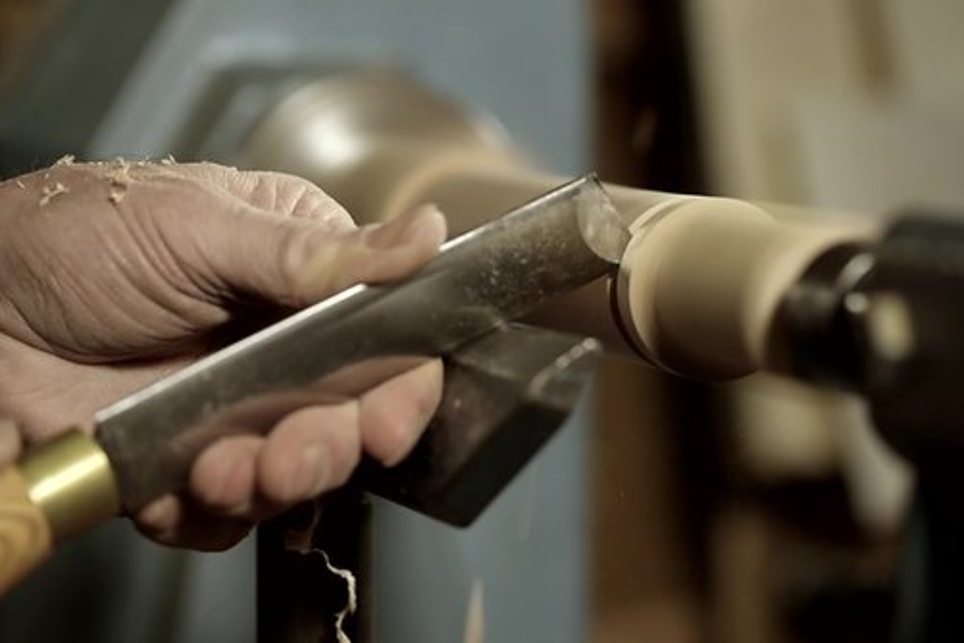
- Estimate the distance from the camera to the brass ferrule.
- 605 millimetres
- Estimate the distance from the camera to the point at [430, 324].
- 652 millimetres
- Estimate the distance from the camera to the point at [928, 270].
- 568 millimetres
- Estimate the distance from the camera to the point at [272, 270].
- 672 millimetres
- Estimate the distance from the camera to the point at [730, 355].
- 659 millimetres
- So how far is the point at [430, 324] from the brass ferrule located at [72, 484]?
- 112 millimetres
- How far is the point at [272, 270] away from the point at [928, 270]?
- 202 millimetres
